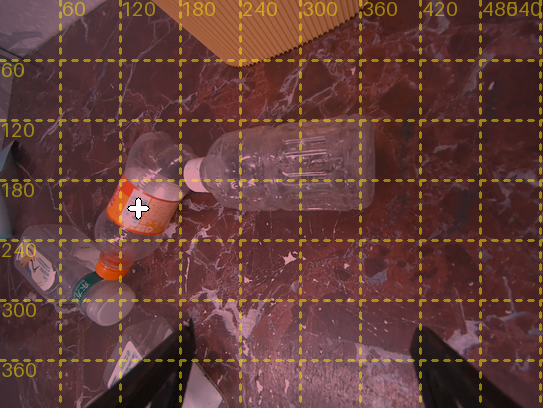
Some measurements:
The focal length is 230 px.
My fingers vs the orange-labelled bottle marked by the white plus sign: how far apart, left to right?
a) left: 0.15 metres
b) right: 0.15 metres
a)
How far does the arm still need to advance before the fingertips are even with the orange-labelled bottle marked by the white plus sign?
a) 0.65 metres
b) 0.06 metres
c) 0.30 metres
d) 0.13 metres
d)
